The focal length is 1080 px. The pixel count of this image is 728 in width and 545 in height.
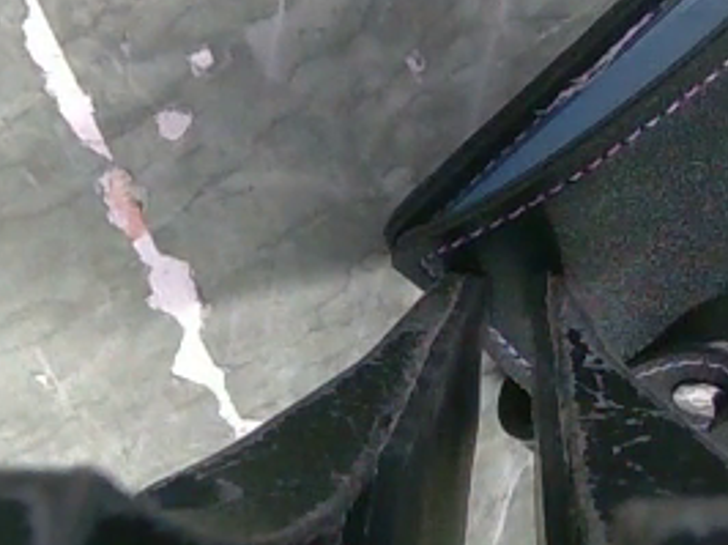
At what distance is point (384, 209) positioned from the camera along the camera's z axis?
0.151 meters

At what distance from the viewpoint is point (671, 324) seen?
116mm

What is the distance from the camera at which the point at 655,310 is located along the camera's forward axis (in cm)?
12.2

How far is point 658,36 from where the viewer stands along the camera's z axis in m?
0.134

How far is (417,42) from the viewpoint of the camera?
0.446ft

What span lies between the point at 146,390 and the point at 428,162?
0.163 feet

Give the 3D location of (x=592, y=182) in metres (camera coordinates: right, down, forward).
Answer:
(0.029, -0.011, 0.132)

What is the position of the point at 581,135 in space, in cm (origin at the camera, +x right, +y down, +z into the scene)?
(2.7, -1.7, 13.2)

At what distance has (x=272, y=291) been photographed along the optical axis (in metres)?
0.153

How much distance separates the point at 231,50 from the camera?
12.9 cm

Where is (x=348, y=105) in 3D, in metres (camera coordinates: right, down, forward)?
(-0.002, -0.021, 0.139)

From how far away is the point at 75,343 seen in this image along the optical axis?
0.148 meters

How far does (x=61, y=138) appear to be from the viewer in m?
0.130
